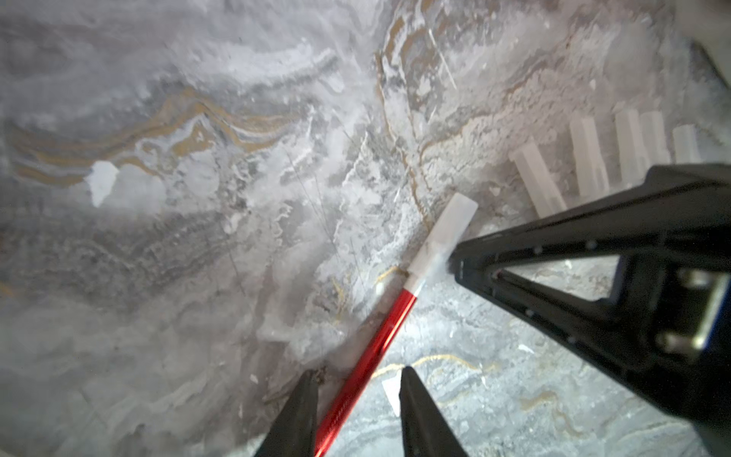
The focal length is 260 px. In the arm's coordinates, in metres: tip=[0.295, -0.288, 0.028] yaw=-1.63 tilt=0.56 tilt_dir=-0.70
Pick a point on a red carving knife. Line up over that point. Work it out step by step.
Red carving knife: at (371, 347)
Spot straight below the gripper: (348, 360)
Gap right in the image ~ 0.010 m
Gap up in the image ~ 0.005 m
Image right, in the arm's axes = (cos(yaw), sin(yaw)) = (cos(-1.63), sin(-1.63)) = (-0.059, -0.998)
Image up, in the arm's axes = (-sin(yaw), cos(yaw)) = (0.998, -0.059)
Move = gap right * image right + gap up * image up = 0.010 * (-0.059, -0.998) + 0.005 * (0.998, -0.059) = (0.004, -0.010) m
Goal = tip + move = (0.295, -0.288) + (0.004, -0.010) = (0.299, -0.298) m
Distance to move = sqrt(0.004**2 + (-0.010)**2) = 0.011 m
Lined up before the move (within 0.02 m)? 0.011 < 0.02, so yes
